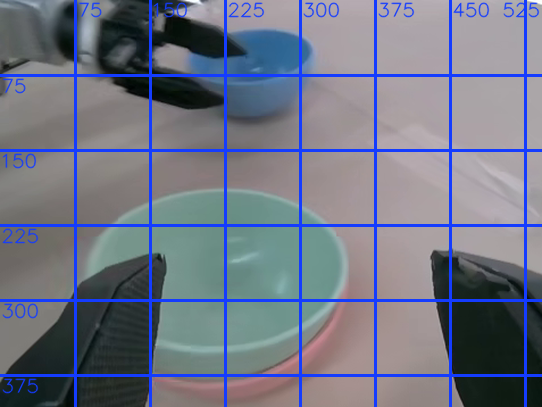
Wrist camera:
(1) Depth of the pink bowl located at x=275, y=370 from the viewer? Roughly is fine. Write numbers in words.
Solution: Eight inches.
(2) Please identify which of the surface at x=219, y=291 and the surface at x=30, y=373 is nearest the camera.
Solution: The surface at x=30, y=373.
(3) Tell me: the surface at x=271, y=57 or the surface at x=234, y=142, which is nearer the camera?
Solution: The surface at x=234, y=142.
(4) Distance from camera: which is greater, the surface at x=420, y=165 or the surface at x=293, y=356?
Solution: The surface at x=420, y=165.
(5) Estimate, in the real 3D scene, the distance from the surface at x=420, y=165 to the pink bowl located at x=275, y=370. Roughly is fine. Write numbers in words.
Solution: Ten inches.
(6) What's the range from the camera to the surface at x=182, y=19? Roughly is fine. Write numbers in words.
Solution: Fifteen inches.
